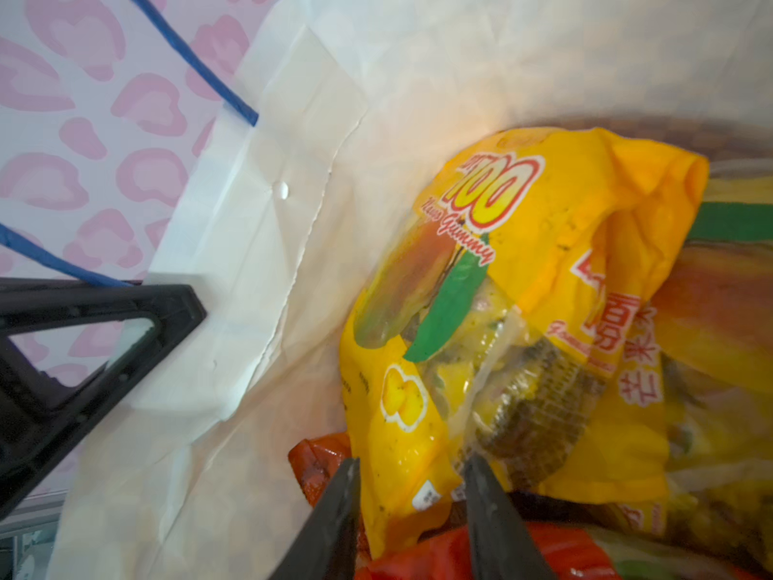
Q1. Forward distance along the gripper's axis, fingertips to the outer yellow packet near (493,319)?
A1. About 1.2 in along the axis.

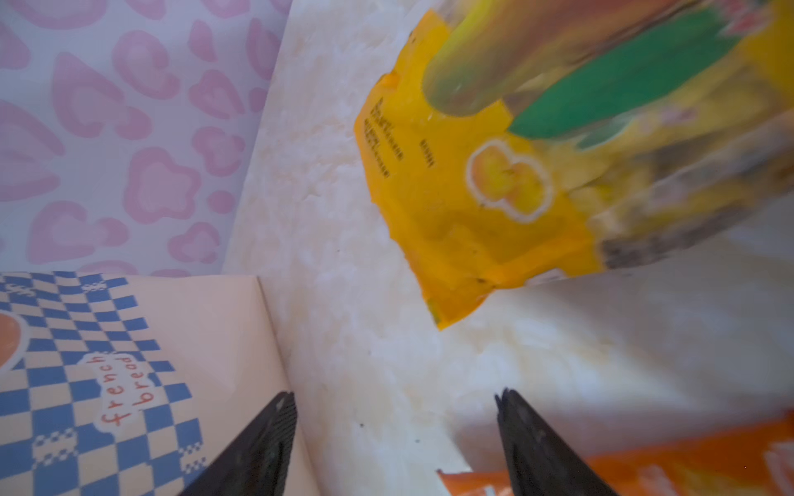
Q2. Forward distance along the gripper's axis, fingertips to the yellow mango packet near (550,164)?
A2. About 1.2 in along the axis.

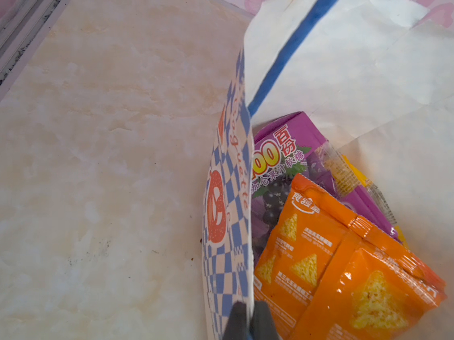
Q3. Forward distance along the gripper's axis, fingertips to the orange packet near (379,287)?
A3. About 3.6 in along the axis.

